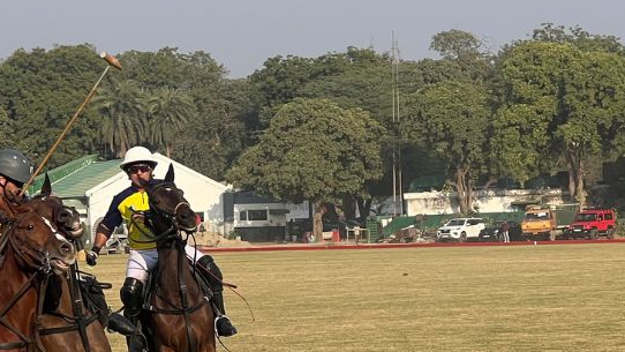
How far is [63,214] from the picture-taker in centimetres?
946

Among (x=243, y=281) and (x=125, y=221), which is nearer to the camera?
(x=125, y=221)

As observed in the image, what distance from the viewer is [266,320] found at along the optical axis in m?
28.3

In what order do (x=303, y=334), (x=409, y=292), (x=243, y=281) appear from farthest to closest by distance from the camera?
(x=243, y=281)
(x=409, y=292)
(x=303, y=334)

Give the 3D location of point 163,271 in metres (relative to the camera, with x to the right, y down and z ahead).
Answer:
(-1.14, 0.73, 11.75)

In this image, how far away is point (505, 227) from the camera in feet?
263

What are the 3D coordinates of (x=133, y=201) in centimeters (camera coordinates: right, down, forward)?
(-143, 20, 1227)

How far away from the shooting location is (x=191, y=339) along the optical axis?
460 inches

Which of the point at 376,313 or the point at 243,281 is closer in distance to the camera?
the point at 376,313

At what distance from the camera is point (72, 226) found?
369 inches

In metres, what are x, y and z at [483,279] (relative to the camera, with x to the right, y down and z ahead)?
(4.36, 2.65, 39.75)

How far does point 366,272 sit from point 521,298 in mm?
14601

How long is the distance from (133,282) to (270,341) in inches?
471

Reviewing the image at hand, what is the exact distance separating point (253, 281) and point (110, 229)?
31.4m

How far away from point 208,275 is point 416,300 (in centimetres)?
2035

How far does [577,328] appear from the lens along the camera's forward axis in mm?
24208

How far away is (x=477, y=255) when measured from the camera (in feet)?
193

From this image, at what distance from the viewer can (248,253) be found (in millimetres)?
73923

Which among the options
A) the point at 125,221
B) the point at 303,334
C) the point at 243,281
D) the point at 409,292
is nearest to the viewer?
the point at 125,221

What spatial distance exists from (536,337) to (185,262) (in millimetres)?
11902

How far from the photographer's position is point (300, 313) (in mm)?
29787

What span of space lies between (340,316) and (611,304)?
5242 millimetres
